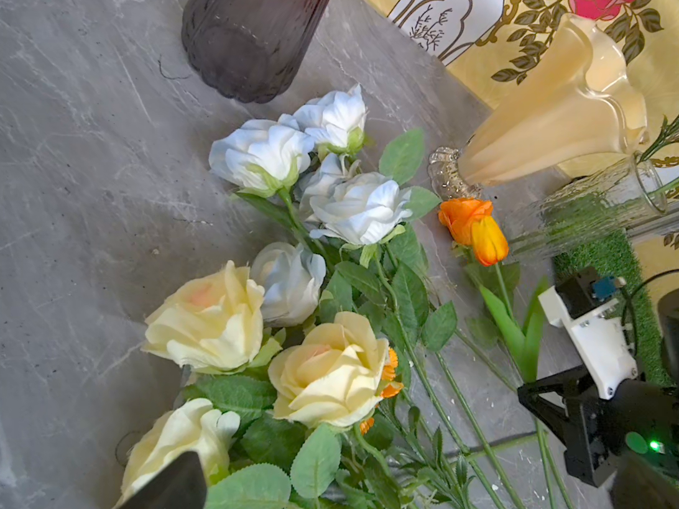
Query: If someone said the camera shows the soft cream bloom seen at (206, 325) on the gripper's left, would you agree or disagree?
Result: Agree
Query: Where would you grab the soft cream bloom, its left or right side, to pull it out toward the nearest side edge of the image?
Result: Left
